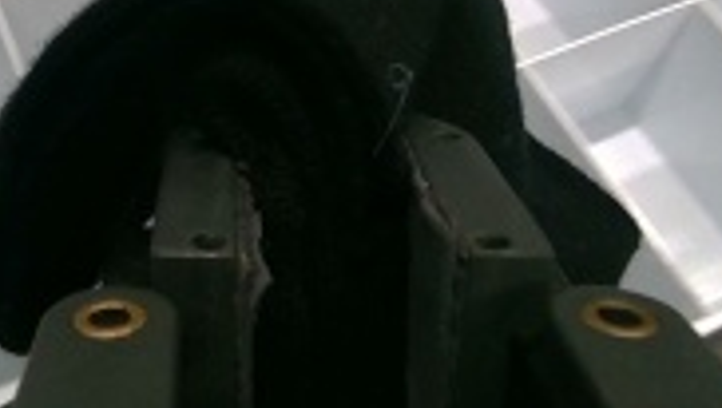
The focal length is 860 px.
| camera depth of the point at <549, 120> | 9.1 inches. |
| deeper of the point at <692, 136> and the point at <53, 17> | The point at <692, 136>. |
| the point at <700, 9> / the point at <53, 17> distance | 7.3 inches. |
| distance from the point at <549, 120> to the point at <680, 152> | 3.0 inches. |
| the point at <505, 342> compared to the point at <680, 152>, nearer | The point at <505, 342>. |
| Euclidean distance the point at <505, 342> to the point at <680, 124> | 8.8 inches. |
